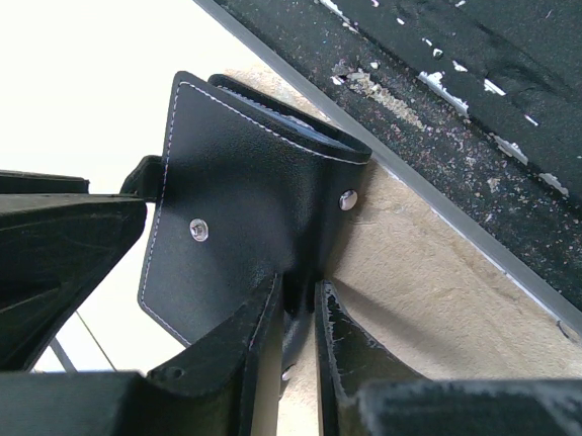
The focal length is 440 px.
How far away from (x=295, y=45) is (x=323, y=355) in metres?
0.121

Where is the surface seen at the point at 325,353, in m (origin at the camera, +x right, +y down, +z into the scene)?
(0.007, 0.027, 0.085)

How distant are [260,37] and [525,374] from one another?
14.9cm

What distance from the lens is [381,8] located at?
120 millimetres

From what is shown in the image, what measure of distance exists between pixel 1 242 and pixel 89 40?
0.138 m

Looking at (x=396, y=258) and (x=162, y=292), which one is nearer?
(x=396, y=258)

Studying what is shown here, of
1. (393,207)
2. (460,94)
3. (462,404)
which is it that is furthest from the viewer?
(393,207)

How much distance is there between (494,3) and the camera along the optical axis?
0.337 ft

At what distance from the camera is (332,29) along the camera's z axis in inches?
6.03

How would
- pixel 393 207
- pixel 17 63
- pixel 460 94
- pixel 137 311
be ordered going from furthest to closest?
pixel 17 63 → pixel 137 311 → pixel 393 207 → pixel 460 94

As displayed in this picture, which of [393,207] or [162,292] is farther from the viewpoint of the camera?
[162,292]

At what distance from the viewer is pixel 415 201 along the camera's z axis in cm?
12.9

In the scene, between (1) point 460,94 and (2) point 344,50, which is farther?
(2) point 344,50

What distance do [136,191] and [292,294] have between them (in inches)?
2.69

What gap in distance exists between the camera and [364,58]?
148 mm

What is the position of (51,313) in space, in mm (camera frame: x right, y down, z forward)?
(-65, 26, 123)

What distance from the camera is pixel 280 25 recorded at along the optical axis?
0.165 metres

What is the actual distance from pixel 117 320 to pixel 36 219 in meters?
0.143

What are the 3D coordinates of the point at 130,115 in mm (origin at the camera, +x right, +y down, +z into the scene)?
(-72, -46, 201)

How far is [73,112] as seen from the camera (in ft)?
0.745

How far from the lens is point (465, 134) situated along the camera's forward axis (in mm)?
133

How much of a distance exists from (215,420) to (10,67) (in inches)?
10.84

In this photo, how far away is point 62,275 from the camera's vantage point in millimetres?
123
